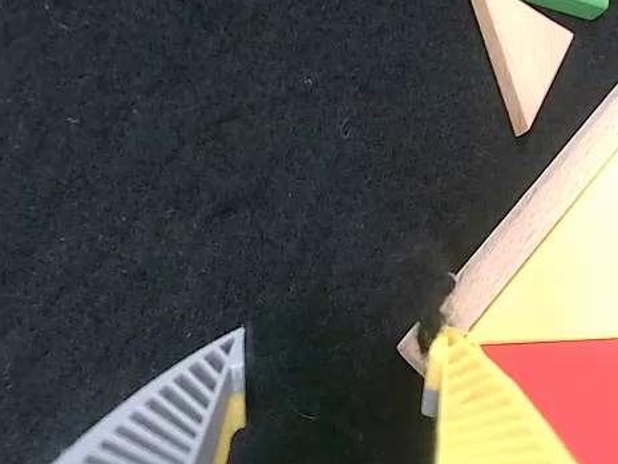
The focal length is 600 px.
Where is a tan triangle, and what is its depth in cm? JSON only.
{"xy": [528, 44], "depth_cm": 18.0}
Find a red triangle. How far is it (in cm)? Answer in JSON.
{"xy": [610, 395], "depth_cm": 16.8}
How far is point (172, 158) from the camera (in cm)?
16.1
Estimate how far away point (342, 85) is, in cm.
17.3
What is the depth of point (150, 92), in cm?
16.3
